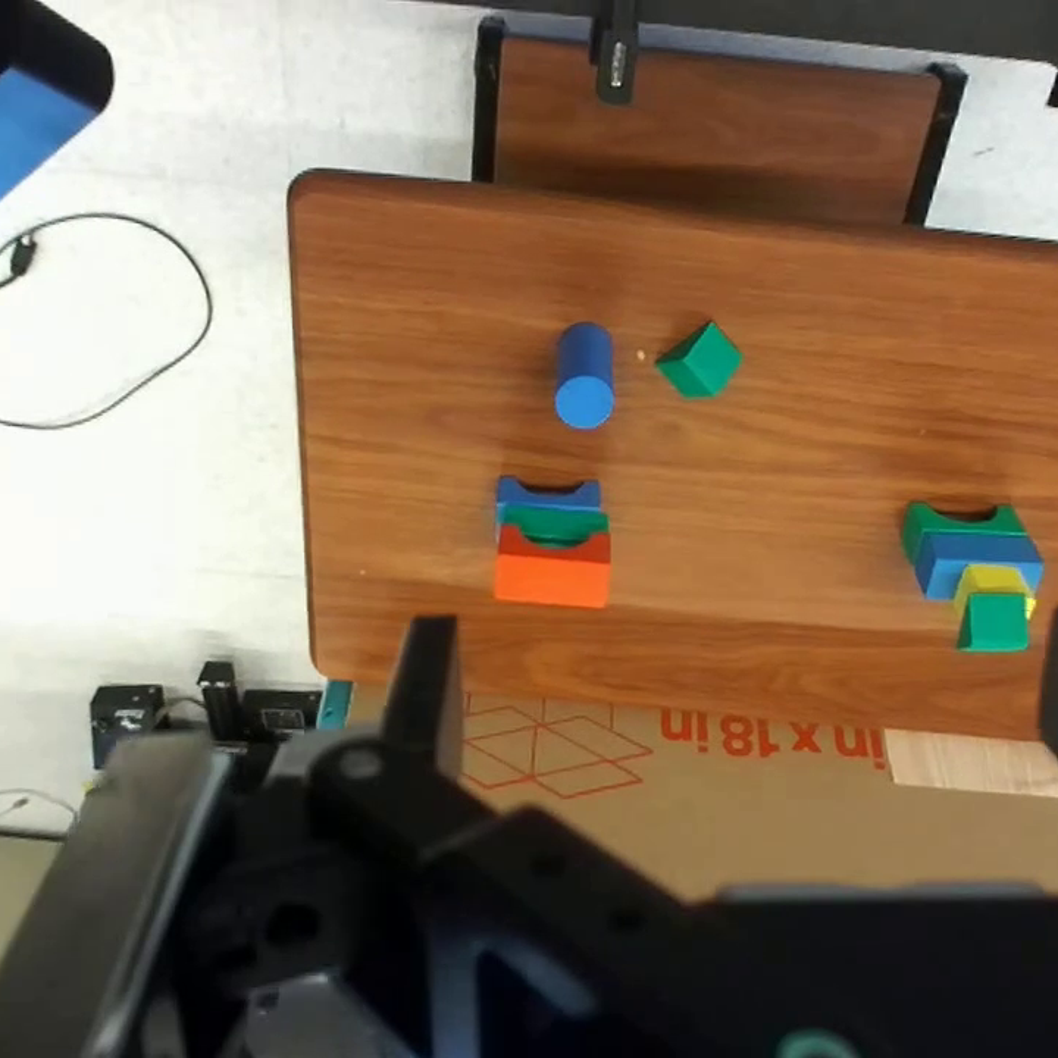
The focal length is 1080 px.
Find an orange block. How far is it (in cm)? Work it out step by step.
Location: (545, 575)
Endpoints: (497, 562), (608, 571)
Apparent size = √((608 − 497)² + (571 − 562)²) = 111 px
Physical size ≈ 6.3 cm
Depth = focal length × physical size / apparent size = 1080 × 6.3 / 111 = 61.3 cm
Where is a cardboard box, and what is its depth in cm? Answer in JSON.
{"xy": [728, 798], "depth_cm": 70.6}
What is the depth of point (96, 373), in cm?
146.9
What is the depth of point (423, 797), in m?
0.107
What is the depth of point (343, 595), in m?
0.704
